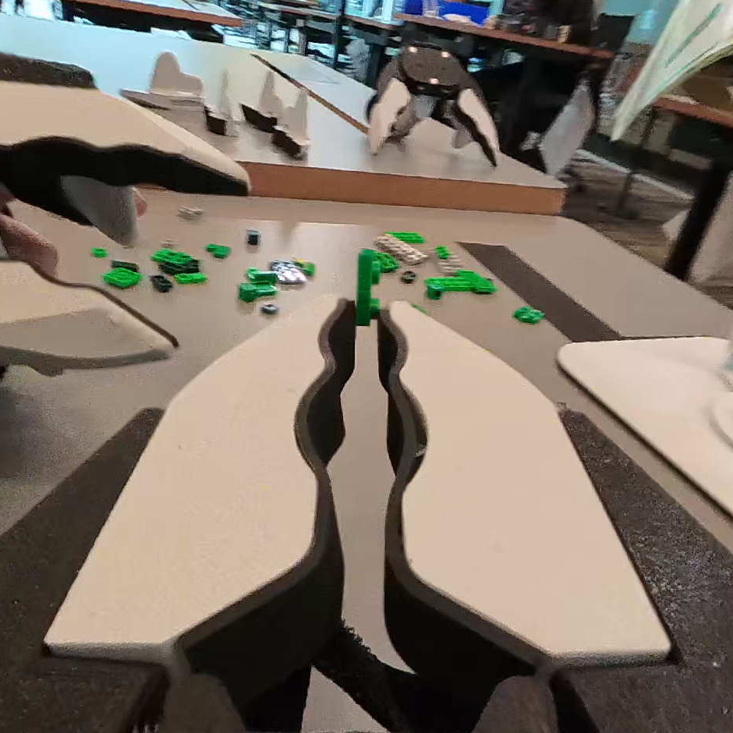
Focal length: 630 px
The distance from the camera to the surface at (555, 319) is 433 mm.
Seen from the camera, of the surface at (354, 97) and the surface at (609, 522) the further one is the surface at (354, 97).
From the surface at (354, 97) to the surface at (507, 540) it is 1088 mm.
The camera's distance to the surface at (421, 279) comes out to 457 mm.
